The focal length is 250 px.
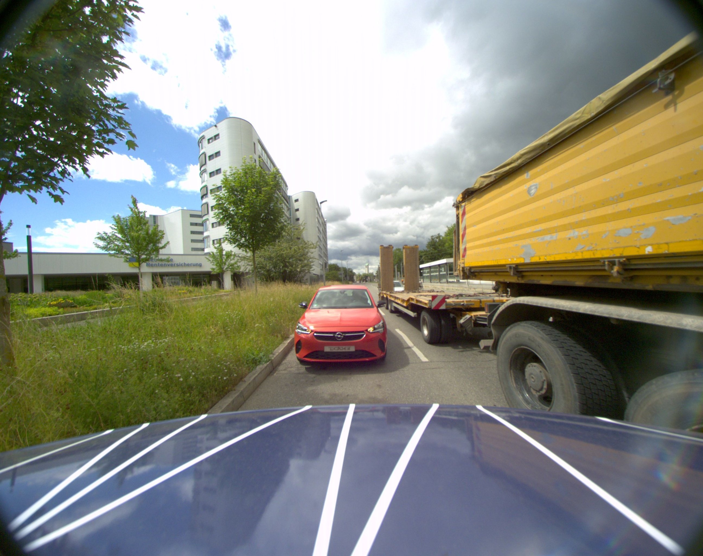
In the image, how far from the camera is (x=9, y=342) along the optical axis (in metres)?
4.87

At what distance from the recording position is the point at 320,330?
13.7ft

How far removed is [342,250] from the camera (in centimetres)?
5633

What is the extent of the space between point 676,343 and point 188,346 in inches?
262

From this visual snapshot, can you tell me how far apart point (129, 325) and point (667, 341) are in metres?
7.97

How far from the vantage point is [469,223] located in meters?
3.25

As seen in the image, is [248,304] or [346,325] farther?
[248,304]

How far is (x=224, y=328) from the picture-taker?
5726 millimetres

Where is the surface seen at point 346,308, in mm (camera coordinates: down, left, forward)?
(803, 184, 7073)

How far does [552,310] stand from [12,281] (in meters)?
60.0

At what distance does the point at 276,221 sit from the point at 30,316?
1023 centimetres

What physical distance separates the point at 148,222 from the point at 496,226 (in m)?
20.6

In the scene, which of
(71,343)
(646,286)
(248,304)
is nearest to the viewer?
(646,286)

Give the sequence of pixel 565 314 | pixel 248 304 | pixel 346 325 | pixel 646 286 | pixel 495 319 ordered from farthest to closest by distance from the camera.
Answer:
pixel 248 304, pixel 346 325, pixel 495 319, pixel 565 314, pixel 646 286

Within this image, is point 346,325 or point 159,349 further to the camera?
point 159,349

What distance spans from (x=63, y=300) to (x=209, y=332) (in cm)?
1304

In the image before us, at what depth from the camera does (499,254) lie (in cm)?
260

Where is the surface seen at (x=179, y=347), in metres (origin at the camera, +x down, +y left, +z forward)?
(1.29, 3.34, 4.77)

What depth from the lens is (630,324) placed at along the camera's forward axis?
187cm

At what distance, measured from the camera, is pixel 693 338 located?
1460 mm

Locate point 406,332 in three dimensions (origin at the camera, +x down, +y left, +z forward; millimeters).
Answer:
(1602, -1660, 7586)

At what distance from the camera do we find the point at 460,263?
3.58 metres

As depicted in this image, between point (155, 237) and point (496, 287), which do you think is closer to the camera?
point (496, 287)
